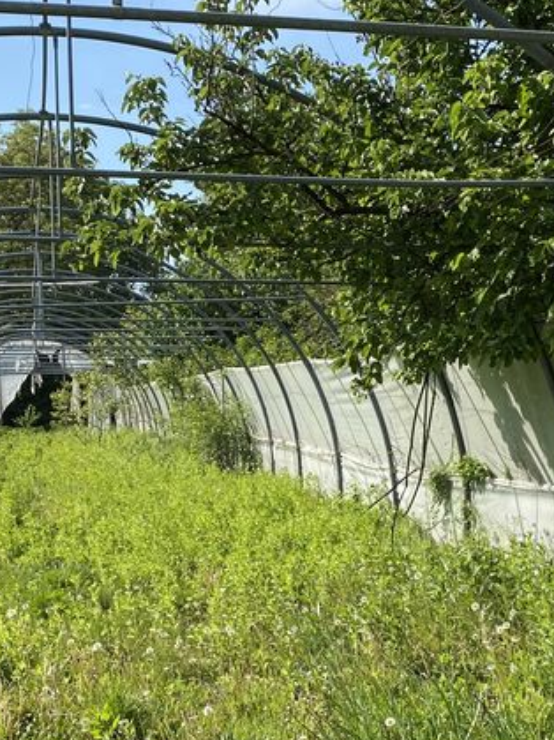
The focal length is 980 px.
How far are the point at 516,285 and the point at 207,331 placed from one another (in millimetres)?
12667

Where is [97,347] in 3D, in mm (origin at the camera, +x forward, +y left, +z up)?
(30342, 5374, 599)

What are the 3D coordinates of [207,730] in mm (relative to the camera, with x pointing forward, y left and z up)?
(4873, 357, -1842)

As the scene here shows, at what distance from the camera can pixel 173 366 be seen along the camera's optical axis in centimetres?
2439

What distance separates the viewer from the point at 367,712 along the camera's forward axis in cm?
417

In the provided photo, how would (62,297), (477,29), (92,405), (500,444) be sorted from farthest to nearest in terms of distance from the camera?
(92,405) > (62,297) > (500,444) > (477,29)

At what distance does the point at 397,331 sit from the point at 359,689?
3.53 m

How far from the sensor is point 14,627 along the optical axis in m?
6.87

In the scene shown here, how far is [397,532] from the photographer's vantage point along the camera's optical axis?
964cm

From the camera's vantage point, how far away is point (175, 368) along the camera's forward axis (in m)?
24.3

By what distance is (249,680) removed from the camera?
5682 mm

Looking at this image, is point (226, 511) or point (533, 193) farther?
point (226, 511)

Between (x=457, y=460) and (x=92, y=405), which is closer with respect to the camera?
(x=457, y=460)

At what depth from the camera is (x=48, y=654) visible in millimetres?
6220

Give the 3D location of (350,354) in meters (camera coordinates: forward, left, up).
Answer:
(8.61, -0.64, 0.12)

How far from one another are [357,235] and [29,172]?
2.37m

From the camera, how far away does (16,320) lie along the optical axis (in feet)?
77.9

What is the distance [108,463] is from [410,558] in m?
12.6

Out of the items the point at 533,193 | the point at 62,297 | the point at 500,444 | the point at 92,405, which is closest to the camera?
the point at 533,193

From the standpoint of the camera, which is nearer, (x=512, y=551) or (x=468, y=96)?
(x=468, y=96)

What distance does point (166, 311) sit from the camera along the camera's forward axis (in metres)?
18.4

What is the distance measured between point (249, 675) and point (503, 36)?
154 inches

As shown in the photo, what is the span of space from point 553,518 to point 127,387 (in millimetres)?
28459
